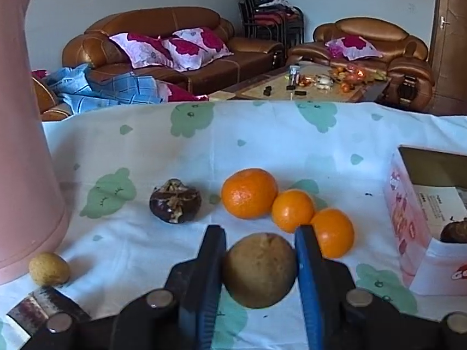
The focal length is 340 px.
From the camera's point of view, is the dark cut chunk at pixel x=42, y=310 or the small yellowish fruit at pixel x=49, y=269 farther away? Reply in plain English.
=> Out of the small yellowish fruit at pixel x=49, y=269 and the dark cut chunk at pixel x=42, y=310, the one further from the camera is the small yellowish fruit.
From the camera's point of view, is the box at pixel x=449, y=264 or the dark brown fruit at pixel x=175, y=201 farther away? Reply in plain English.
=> Out of the dark brown fruit at pixel x=175, y=201 and the box at pixel x=449, y=264, the one further from the camera is the dark brown fruit.
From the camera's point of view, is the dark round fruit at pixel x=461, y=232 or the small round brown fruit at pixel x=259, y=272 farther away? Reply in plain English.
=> Out of the small round brown fruit at pixel x=259, y=272 and the dark round fruit at pixel x=461, y=232, the one further from the camera is the dark round fruit.
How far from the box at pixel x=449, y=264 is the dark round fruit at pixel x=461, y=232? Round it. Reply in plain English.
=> The Euclidean distance from the dark round fruit at pixel x=461, y=232 to the box at pixel x=449, y=264 measures 5 centimetres.
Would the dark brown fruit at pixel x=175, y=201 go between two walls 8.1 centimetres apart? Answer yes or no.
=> Yes
